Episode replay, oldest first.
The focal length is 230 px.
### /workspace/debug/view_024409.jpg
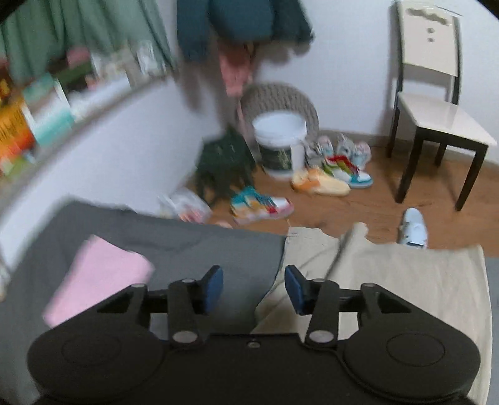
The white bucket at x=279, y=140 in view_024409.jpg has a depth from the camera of 95.7 cm.
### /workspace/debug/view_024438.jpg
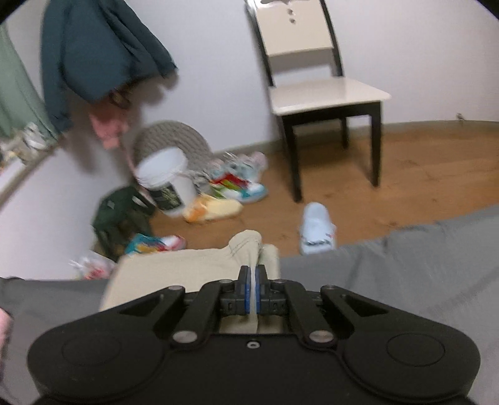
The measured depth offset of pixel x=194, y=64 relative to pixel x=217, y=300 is 87.8 cm.
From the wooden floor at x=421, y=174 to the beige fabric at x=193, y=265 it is 109.1 cm.
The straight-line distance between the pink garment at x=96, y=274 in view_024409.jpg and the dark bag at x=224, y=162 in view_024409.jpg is 72.0 cm.
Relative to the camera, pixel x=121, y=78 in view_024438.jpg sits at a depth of 70.0 cm.
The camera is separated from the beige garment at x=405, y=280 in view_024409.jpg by 21.0 cm.
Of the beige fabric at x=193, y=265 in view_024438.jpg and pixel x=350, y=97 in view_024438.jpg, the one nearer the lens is the beige fabric at x=193, y=265 in view_024438.jpg.
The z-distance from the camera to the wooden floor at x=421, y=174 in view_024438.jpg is 85.9 cm.
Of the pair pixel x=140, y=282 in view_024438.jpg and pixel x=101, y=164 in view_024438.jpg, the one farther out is pixel x=101, y=164 in view_024438.jpg.
